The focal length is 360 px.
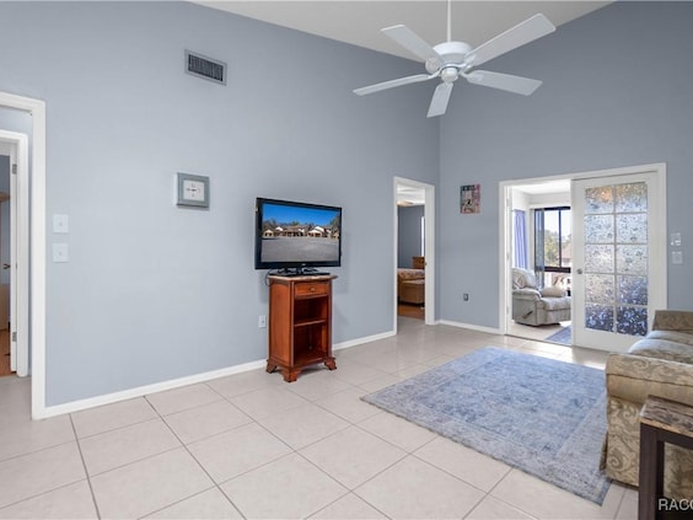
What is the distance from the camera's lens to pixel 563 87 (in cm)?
422

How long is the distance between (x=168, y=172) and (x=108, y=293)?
1.03 m

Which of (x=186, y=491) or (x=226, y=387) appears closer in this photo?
(x=186, y=491)

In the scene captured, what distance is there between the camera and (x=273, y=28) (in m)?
3.53

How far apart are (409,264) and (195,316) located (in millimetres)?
8455

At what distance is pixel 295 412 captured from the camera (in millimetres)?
2558

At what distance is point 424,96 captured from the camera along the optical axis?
510 centimetres

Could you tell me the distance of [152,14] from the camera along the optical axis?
2840 mm

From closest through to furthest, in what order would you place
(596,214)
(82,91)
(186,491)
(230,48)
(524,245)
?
(186,491) < (82,91) < (230,48) < (596,214) < (524,245)

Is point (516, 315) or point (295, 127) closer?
point (295, 127)

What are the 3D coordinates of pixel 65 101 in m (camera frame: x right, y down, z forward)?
(-1.92, -1.09, 2.52)

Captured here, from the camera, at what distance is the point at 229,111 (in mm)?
3250

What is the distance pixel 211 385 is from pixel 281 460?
52.5 inches

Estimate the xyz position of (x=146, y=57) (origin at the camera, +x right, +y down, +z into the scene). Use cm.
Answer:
(-154, -157, 282)

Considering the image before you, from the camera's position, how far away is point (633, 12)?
3698 mm

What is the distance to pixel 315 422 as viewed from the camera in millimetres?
2417

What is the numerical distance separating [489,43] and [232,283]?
2.68 meters

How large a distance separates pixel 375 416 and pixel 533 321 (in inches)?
152

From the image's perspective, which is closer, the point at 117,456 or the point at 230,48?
the point at 117,456

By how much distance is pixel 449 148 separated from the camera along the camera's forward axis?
5330 mm

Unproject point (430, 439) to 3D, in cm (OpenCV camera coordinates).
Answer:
(52, 110, 218)

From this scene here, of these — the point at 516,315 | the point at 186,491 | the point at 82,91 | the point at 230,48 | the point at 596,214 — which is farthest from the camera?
the point at 516,315

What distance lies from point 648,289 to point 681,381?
297cm
